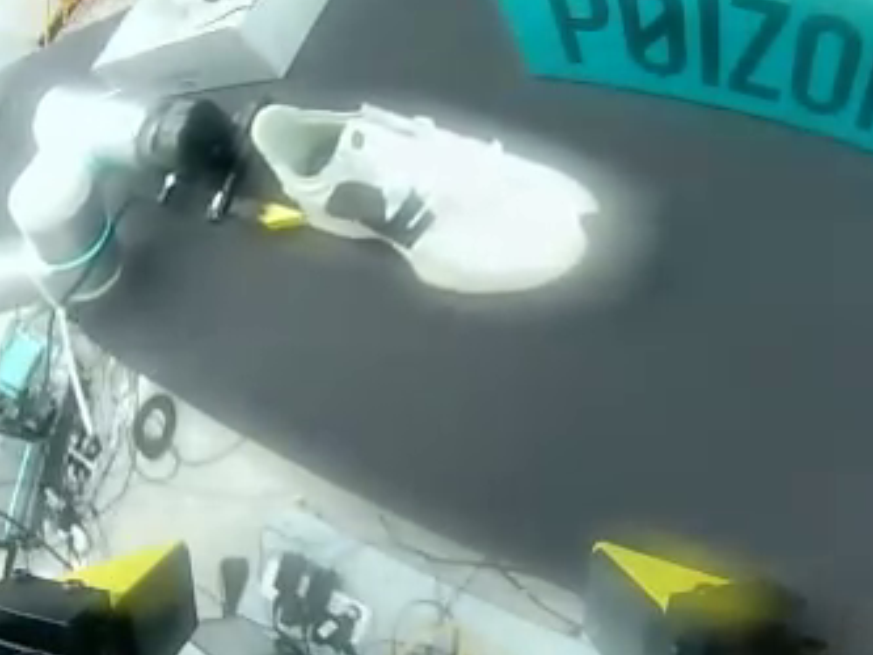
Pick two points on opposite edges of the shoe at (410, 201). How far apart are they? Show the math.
True size ≈ 9.4 cm
Endpoints: (391, 244), (444, 130)
Size in pixels = √((444 - 391)² + (244 - 130)²) = 126 px
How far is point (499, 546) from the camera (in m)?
0.368
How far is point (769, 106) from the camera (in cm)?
33.6
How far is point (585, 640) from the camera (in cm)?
88.0
